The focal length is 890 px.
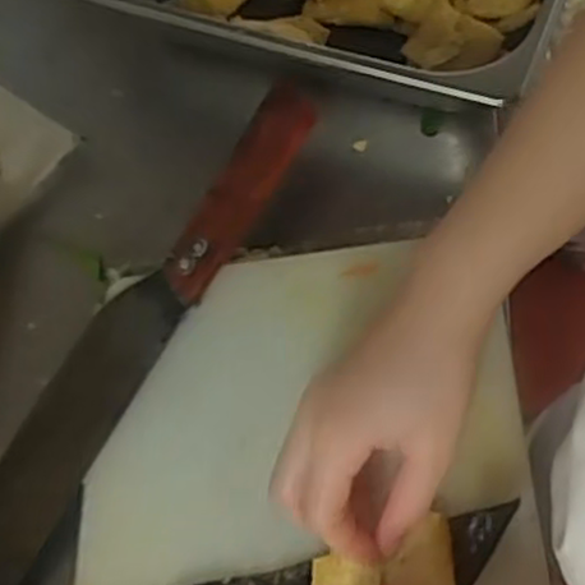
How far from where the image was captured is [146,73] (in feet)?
2.020

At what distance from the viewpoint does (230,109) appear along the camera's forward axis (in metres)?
0.609

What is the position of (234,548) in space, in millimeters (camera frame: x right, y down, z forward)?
(-24, 115, 450)

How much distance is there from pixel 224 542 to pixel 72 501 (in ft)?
0.261

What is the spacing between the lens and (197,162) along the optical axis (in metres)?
0.582

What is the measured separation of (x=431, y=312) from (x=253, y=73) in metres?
0.265

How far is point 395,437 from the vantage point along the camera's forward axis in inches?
15.32

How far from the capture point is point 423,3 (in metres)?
0.565

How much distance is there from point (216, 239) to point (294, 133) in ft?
0.247

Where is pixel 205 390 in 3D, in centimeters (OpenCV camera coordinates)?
(-4.2, 4.7, 48.6)

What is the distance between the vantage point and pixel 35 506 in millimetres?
474

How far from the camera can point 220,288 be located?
501 mm

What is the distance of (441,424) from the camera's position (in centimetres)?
39.1

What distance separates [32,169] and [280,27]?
0.177 metres

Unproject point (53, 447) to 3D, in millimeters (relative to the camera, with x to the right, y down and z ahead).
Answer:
(-114, 72, 486)

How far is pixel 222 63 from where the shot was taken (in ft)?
1.974
